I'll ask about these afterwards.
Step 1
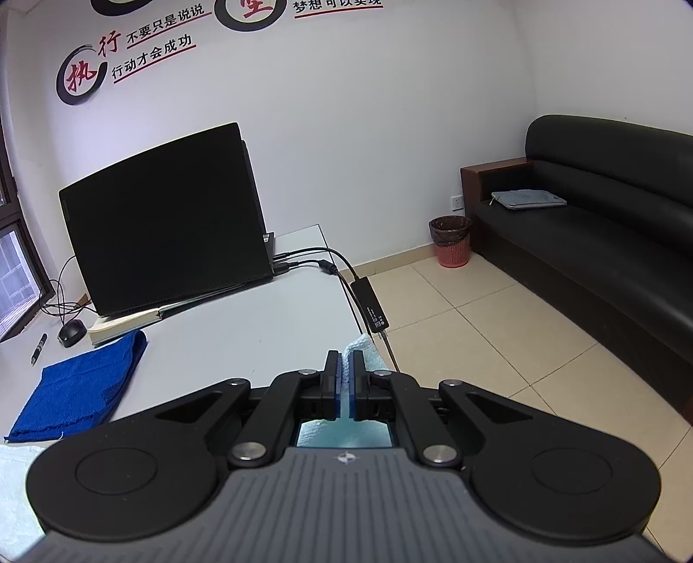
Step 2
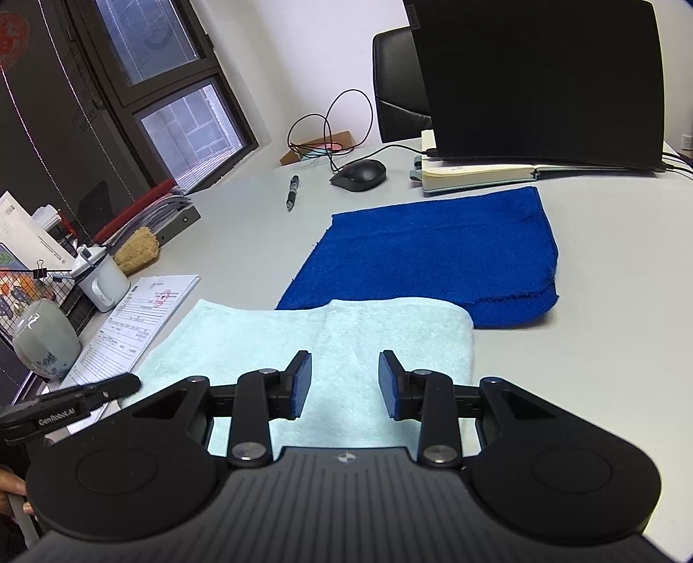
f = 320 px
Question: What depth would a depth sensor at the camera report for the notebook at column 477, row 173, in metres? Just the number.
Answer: 0.34

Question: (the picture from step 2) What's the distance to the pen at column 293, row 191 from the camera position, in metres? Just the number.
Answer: 0.54

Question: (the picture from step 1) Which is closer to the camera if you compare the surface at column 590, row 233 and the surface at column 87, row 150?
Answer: surface at column 590, row 233

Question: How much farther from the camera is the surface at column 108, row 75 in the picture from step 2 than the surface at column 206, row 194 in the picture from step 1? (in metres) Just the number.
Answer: 0.45

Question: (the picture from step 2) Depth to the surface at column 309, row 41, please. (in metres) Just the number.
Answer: 1.38

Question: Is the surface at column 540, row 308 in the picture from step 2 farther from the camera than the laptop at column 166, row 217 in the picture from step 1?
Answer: no

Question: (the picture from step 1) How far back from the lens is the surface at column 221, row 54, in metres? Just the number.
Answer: 1.31

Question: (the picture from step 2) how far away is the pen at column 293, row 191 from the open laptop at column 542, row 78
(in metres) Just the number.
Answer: 0.42

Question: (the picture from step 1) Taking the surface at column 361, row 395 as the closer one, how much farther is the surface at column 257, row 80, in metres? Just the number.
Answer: 1.32

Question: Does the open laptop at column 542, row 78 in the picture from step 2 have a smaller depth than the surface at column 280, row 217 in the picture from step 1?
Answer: yes

